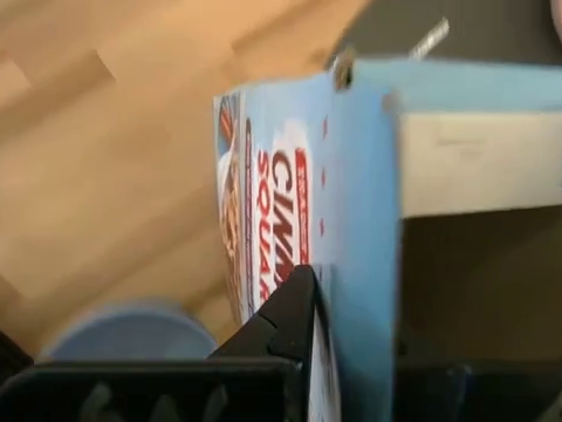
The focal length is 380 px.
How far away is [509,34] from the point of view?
0.404 meters

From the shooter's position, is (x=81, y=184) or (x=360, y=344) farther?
(x=81, y=184)

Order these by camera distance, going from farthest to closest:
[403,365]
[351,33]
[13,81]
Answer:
[351,33], [13,81], [403,365]

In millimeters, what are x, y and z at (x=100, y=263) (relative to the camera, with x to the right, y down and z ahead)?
(-161, 46, 335)

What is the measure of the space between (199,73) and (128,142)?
0.274 ft

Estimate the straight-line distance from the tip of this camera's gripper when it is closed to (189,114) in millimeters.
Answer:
257

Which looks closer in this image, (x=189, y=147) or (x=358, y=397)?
(x=358, y=397)

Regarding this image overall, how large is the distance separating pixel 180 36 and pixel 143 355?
0.278m

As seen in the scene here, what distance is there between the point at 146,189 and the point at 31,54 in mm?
130

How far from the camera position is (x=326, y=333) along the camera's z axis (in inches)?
3.50

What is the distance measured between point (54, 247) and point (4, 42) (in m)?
0.161

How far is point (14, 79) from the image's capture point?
0.282m

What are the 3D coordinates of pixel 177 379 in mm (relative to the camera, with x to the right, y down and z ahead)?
(-10, 16, 35)

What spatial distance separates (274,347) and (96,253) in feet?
1.034

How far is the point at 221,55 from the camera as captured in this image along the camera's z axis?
0.323 meters

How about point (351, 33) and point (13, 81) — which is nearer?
point (13, 81)

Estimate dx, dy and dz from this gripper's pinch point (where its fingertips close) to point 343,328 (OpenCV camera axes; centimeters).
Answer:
(0.3, 0.4, -3.3)

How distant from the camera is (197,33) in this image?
1.027 feet

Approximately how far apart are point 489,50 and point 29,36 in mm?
427

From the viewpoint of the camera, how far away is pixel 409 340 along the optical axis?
2.52 inches

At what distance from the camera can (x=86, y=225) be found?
323mm

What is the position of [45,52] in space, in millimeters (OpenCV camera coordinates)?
(-177, -119, 283)

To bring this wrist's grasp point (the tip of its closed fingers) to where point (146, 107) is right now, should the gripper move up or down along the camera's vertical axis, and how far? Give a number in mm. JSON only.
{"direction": "up", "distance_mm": 106}

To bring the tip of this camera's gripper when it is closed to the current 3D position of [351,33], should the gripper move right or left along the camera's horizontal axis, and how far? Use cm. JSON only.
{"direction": "right", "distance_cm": 5.6}

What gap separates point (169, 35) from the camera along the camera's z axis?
12.08 inches

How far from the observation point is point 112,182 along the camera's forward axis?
321 mm

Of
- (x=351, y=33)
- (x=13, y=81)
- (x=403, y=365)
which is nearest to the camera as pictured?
(x=403, y=365)
